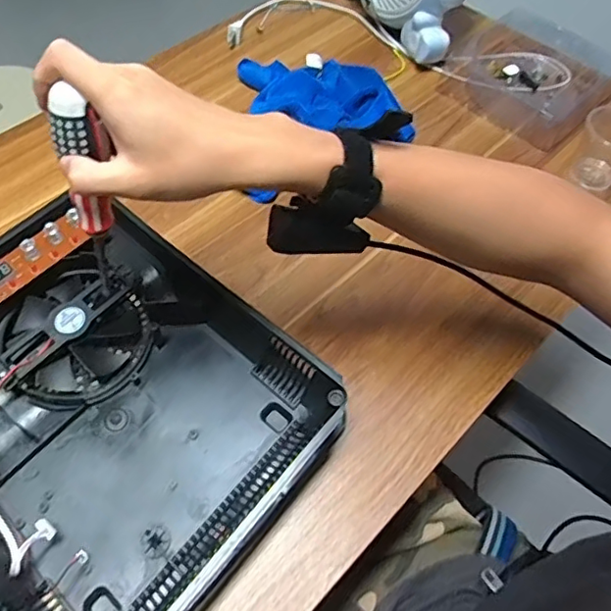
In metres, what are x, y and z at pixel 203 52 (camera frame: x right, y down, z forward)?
(-0.142, -0.352, 0.764)

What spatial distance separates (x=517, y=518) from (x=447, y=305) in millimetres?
362

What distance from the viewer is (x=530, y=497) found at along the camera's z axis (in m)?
0.768

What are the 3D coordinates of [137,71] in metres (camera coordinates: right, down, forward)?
(-0.101, -0.141, 0.330)

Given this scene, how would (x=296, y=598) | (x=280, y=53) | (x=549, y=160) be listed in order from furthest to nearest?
(x=280, y=53) → (x=549, y=160) → (x=296, y=598)

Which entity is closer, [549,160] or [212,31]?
[549,160]

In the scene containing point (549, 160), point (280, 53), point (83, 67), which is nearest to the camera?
point (83, 67)

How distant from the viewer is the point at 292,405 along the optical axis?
1.601 feet

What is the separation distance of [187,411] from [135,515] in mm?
85

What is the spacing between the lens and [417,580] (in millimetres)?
582

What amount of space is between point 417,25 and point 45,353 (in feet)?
1.985

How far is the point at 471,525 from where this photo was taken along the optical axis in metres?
0.640

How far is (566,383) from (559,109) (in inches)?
15.72

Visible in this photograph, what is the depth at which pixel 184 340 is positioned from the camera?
1.673 feet

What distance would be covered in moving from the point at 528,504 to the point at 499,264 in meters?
0.472

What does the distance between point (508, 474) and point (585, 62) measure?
55.2 centimetres

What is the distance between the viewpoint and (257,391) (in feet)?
1.617

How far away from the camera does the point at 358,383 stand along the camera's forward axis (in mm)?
521

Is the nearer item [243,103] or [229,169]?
[229,169]

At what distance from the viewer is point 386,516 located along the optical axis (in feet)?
1.577

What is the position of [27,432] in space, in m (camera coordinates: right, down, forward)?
(-0.223, 0.101, 0.463)

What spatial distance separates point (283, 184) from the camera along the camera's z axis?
13.87 inches

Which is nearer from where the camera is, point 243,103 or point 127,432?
point 127,432
